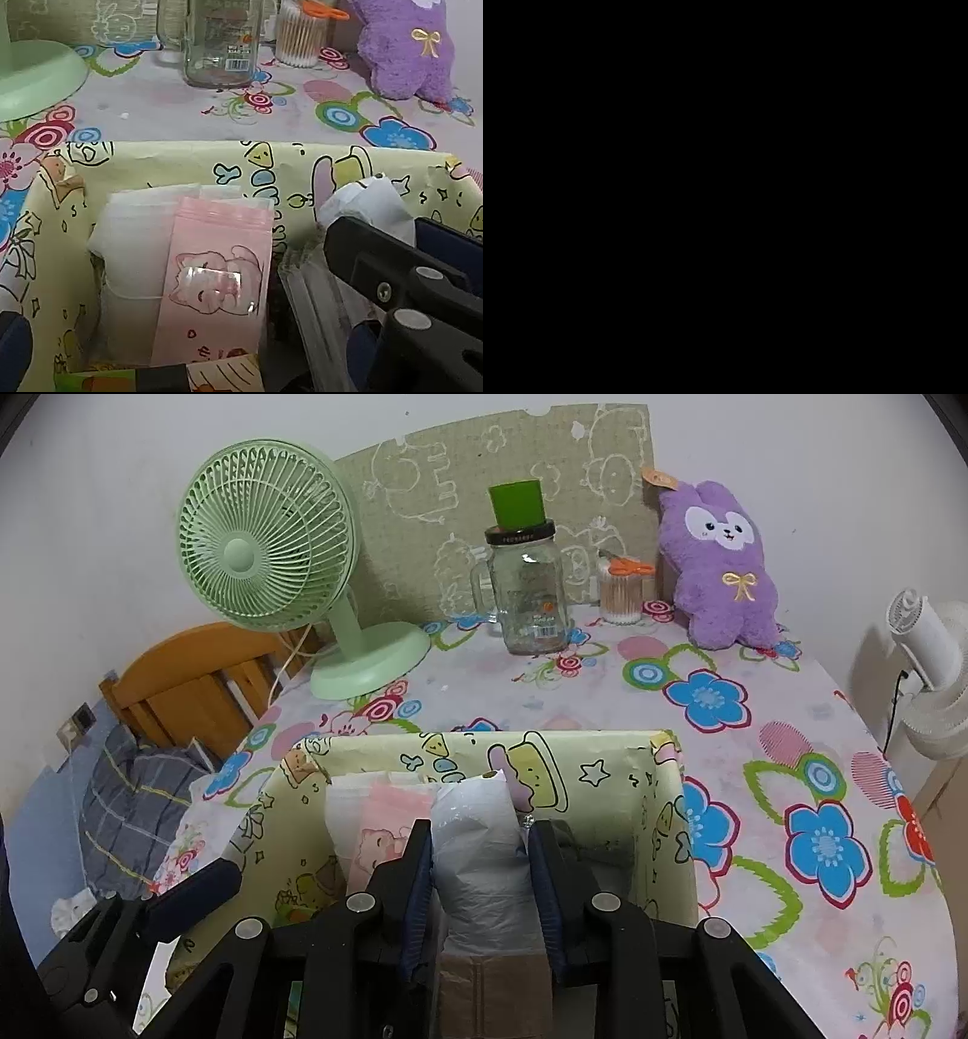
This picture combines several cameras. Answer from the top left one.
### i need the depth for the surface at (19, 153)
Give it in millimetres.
307 mm.

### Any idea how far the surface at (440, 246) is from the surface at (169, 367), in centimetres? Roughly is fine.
10 cm.

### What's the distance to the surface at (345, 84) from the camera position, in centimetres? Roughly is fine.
46 cm.

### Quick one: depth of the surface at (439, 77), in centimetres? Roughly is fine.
44 cm.

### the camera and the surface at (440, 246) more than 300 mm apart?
No.

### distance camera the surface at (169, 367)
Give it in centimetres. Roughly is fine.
13 cm.

